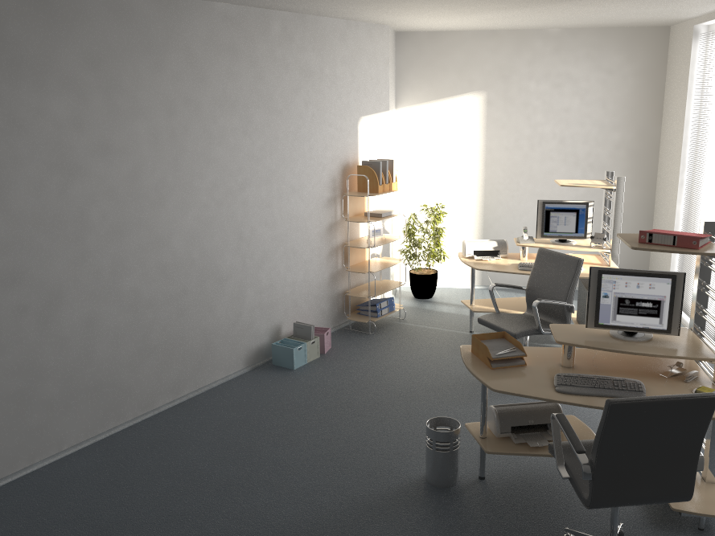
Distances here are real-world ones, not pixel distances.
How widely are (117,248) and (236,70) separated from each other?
1.75 meters

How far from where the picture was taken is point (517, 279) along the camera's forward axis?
28.3 ft

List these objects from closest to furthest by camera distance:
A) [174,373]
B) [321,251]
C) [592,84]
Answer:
[174,373] → [321,251] → [592,84]

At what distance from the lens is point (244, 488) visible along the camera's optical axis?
4305 millimetres

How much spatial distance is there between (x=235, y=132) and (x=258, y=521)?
3.08m

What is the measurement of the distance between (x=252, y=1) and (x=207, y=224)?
1715 mm

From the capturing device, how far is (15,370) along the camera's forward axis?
4413 mm

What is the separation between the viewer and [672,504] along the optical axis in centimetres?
382

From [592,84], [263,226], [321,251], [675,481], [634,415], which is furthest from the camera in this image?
[592,84]

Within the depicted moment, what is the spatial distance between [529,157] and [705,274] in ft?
14.0

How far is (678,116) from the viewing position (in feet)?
24.3

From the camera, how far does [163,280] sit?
5297 millimetres

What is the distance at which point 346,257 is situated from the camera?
7228mm

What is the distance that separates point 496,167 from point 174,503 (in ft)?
18.3

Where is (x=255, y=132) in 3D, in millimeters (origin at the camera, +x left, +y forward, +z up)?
(843, 5915, 1116)

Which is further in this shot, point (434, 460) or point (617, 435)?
point (434, 460)

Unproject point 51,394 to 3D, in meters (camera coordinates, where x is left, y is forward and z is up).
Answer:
(1.98, 4.63, -0.82)

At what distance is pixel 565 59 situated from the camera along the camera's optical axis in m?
7.96

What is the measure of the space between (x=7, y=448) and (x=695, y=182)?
639 centimetres

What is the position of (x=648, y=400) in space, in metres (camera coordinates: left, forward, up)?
(-1.22, 2.98, -0.56)

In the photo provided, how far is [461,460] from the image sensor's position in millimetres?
4599

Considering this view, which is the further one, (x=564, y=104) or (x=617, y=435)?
(x=564, y=104)

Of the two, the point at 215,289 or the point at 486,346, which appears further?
the point at 215,289
